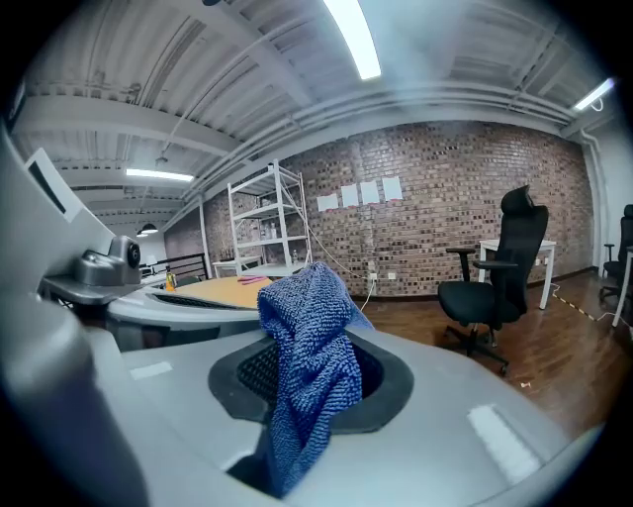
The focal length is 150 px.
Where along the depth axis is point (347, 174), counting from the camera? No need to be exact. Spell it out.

One hundred ninety-two centimetres.

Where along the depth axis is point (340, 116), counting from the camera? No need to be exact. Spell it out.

One hundred fifty-six centimetres.

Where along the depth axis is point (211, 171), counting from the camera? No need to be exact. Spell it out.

Two hundred forty-five centimetres.

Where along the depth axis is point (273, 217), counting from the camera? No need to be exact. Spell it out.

Two hundred fifty-two centimetres.

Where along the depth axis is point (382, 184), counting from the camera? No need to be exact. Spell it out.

One hundred seventy-six centimetres.

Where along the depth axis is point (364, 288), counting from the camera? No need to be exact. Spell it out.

Two hundred four centimetres.

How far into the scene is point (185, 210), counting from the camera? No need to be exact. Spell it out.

Three hundred ninety-two centimetres.

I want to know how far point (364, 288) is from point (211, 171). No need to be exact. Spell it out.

Three hundred fifty-three centimetres.

